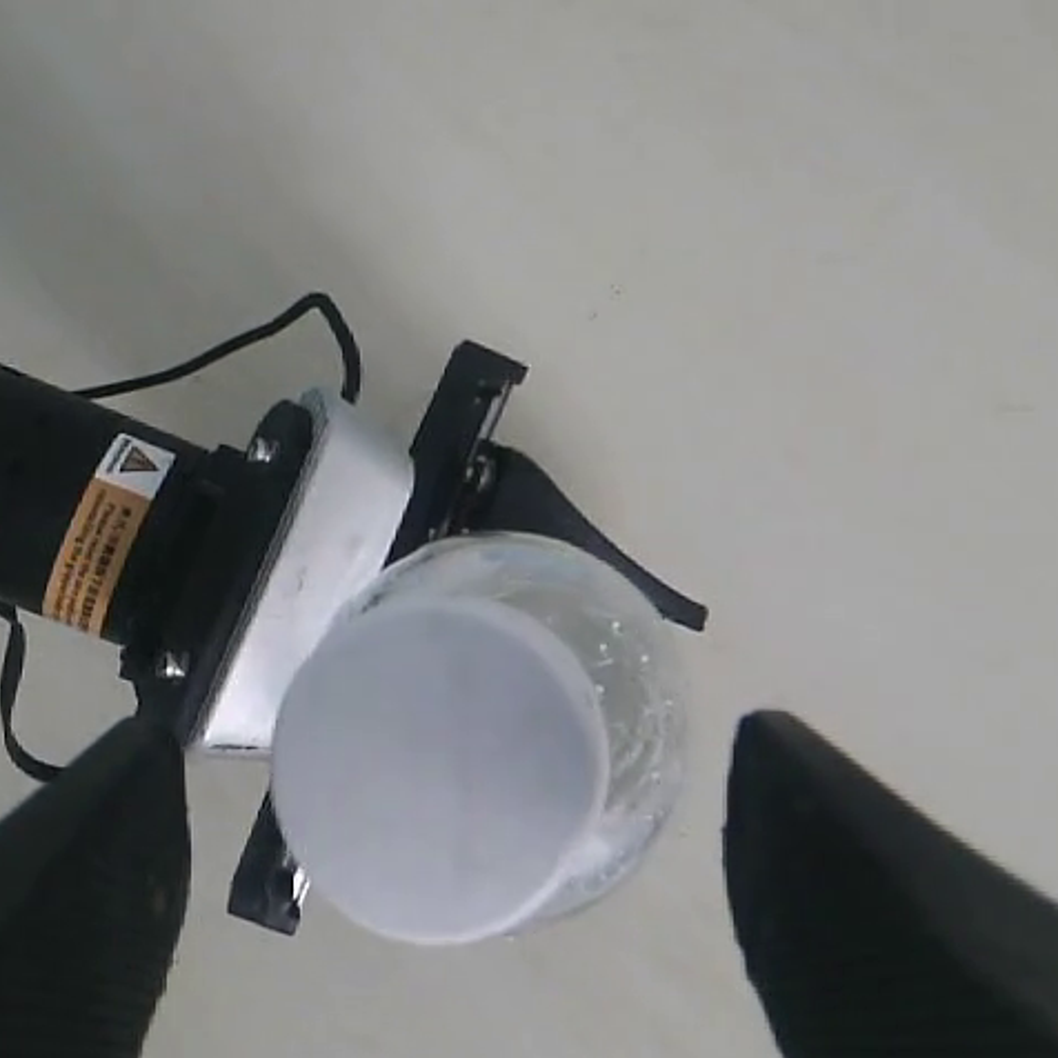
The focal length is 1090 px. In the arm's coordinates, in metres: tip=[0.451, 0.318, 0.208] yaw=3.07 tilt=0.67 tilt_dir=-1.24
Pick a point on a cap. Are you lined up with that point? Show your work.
Cap: at (441, 770)
Spot straight below the gripper: (463, 802)
Error right in the picture ≈ 0.000 m
Error up in the picture ≈ 0.003 m
Picture right, in the arm's axes = (cos(yaw), sin(yaw)) = (cos(3.07), sin(3.07)) = (-0.997, 0.072)
Picture up, in the arm's axes = (-sin(yaw), cos(yaw)) = (-0.072, -0.997)
Move = error right × picture right + error up × picture up = 0.000 × (-0.997, 0.072) + 0.003 × (-0.072, -0.997) = (0.000, -0.003) m
New position = tip + move = (0.451, 0.318) + (0.000, -0.003) = (0.451, 0.315) m
Length of the move = √(0.000² + (-0.003)²) = 0.003 m
Lined up (within 0.02 m)? 0.003 < 0.02, so yes
